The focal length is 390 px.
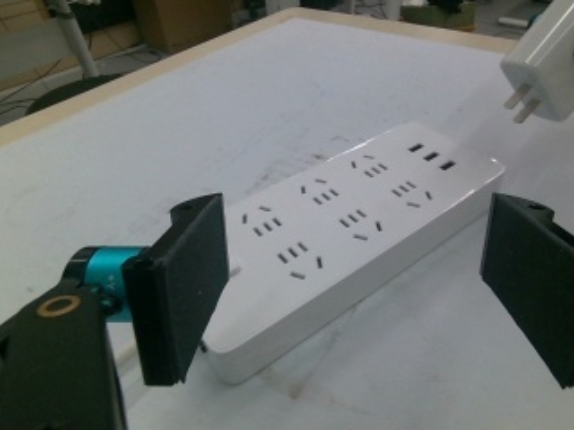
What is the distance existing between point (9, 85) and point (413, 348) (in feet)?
8.450

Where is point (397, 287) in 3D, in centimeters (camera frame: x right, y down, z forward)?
(6.4, 4.2, 22.0)

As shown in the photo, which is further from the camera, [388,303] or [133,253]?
[388,303]

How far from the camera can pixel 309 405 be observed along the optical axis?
17.8 centimetres

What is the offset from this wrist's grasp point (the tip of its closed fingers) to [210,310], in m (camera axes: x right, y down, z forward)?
(-0.038, 0.016, -0.016)

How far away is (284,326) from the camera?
0.605 ft

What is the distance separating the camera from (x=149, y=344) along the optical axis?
0.252 ft

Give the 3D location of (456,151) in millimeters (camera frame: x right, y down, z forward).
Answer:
(119, -45, 263)

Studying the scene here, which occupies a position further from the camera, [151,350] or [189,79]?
[189,79]

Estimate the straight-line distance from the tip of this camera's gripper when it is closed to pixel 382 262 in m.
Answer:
0.102

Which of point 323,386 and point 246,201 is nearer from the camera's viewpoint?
point 323,386

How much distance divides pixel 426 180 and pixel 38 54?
74.49 inches

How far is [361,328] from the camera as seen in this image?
0.669 feet

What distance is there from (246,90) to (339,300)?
0.992 feet

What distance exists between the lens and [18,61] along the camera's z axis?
63.84 inches

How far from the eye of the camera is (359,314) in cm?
21.1

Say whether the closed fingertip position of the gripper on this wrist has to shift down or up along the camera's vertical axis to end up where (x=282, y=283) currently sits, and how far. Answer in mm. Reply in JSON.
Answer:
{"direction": "down", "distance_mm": 27}

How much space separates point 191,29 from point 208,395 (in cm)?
272.1

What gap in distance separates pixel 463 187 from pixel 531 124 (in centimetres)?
16.6

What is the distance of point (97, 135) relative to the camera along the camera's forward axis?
38.4 centimetres

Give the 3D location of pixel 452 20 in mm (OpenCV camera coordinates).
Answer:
(911, -1068, 2050)

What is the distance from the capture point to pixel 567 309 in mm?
71

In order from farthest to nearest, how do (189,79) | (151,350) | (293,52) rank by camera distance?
(293,52) > (189,79) > (151,350)

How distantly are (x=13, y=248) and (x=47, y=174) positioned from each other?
86 mm

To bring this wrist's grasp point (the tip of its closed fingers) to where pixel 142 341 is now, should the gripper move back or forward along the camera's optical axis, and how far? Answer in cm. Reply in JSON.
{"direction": "back", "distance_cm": 3.5}

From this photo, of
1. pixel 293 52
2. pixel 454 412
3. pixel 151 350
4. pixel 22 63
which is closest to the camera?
pixel 151 350

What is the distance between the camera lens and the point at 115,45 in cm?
246.4
